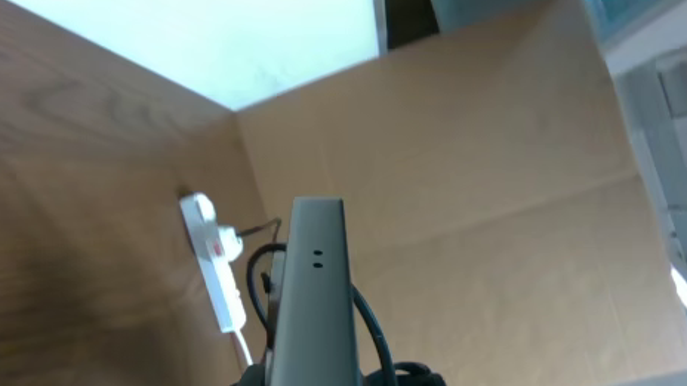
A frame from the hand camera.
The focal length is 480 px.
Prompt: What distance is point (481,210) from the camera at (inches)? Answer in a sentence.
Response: Along the camera's viewing axis, point (481,210) is 41.1 in out.

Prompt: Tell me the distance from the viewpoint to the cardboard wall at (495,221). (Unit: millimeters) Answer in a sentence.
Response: The cardboard wall at (495,221) is at a depth of 1040 mm.

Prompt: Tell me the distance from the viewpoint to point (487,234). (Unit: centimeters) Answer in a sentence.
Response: The z-distance from the camera to point (487,234) is 104.3 cm.

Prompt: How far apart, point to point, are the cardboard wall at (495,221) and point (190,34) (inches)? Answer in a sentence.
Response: The distance of the cardboard wall at (495,221) from point (190,34) is about 27.8 in.

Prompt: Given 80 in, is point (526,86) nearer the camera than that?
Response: Yes

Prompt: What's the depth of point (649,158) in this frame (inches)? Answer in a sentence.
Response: In camera coordinates, point (649,158) has a depth of 128.1 in.

